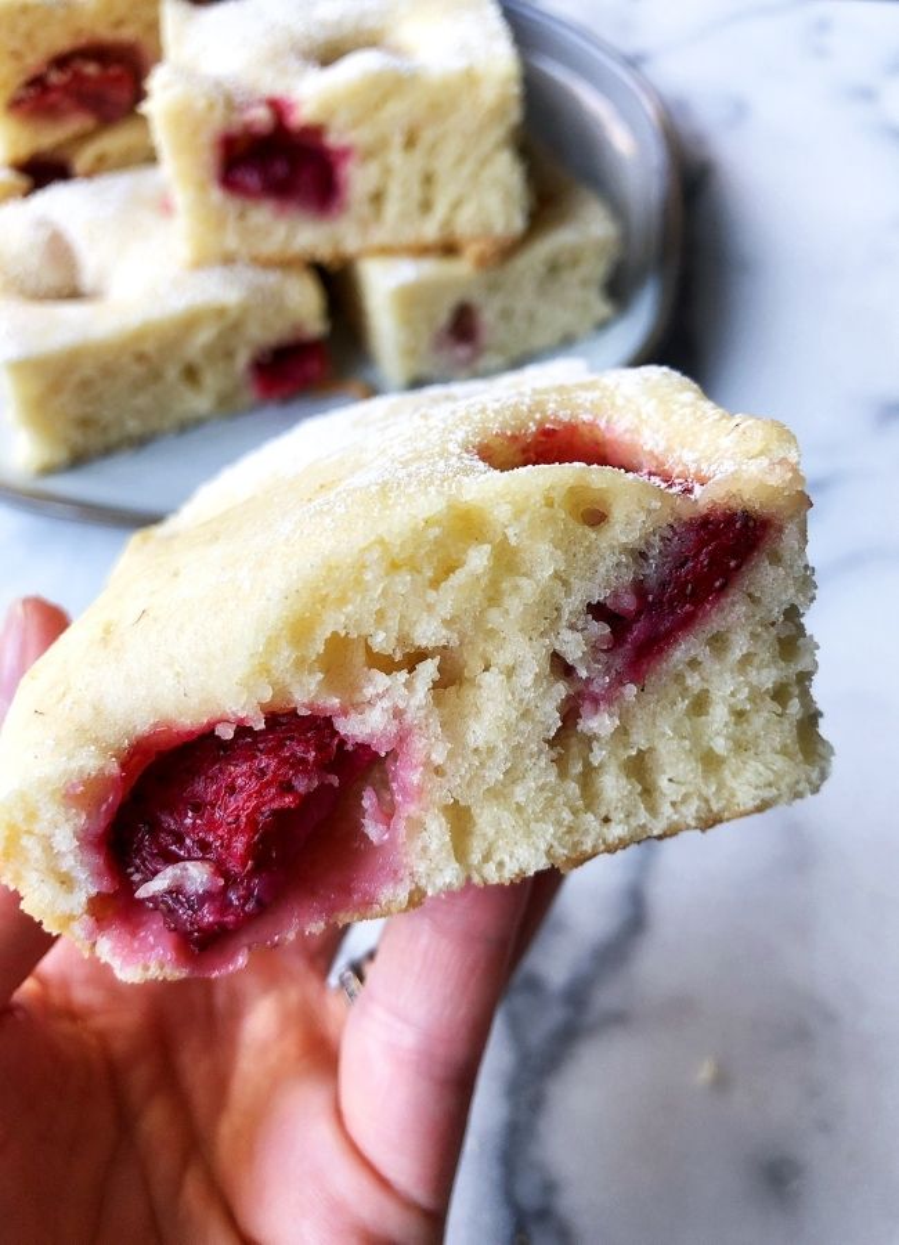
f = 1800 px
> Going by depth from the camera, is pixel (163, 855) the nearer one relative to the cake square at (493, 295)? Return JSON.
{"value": true}
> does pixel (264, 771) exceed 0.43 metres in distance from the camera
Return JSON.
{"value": false}
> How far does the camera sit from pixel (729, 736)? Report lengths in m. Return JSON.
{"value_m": 0.215}
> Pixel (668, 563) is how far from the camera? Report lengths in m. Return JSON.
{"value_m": 0.208}
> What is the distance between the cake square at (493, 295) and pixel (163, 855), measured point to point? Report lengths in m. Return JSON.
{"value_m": 0.177}
